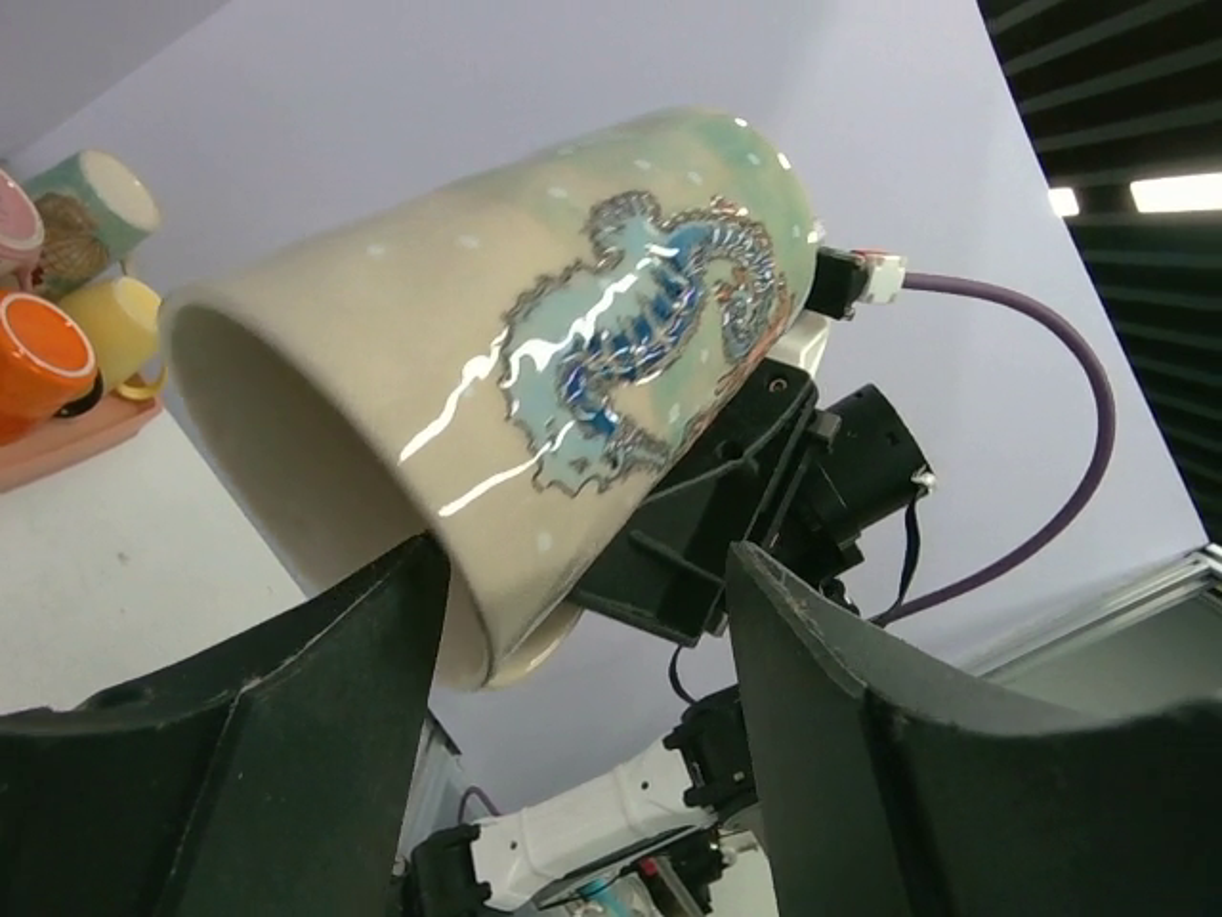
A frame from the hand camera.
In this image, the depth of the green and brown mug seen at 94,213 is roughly 583 millimeters.
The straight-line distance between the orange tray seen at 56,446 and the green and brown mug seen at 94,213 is 188 millimeters.
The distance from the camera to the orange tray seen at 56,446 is 601 millimeters.
